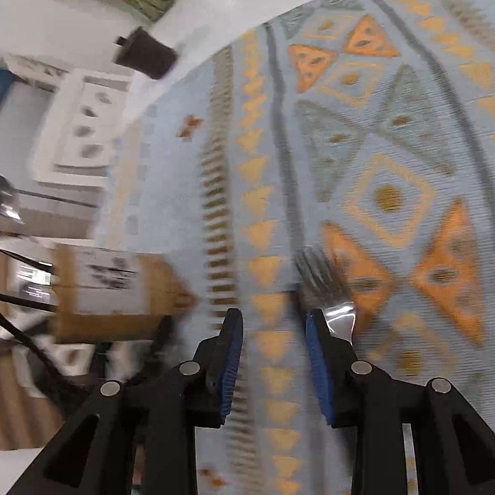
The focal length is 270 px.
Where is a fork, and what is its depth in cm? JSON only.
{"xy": [322, 276], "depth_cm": 16.7}
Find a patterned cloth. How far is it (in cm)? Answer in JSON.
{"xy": [418, 124], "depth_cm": 13.6}
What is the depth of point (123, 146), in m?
0.401
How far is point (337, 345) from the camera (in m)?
0.091
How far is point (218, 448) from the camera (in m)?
0.200
